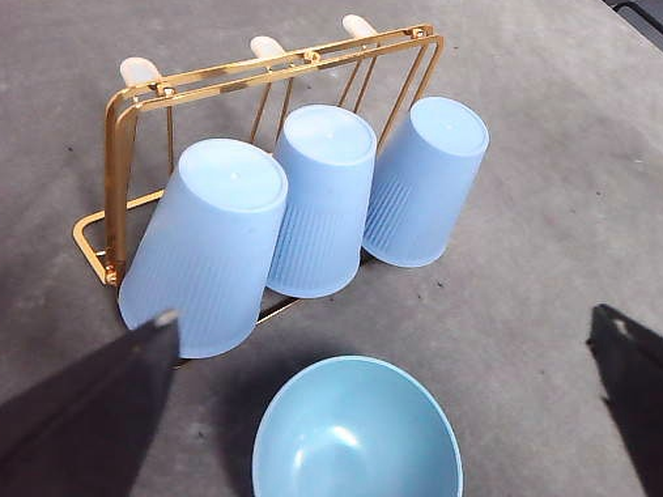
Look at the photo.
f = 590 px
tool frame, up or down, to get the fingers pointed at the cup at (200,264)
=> down
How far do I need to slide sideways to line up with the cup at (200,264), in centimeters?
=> left: 9.7
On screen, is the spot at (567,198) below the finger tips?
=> Nope.
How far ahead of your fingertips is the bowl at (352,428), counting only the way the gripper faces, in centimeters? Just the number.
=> 19.7
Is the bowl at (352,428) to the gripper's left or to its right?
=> left
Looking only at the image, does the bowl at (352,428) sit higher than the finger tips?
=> Nope.
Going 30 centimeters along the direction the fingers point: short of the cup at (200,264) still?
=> Nope.
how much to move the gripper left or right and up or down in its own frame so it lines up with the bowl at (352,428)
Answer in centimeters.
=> left: 2.3, then down: 20.9
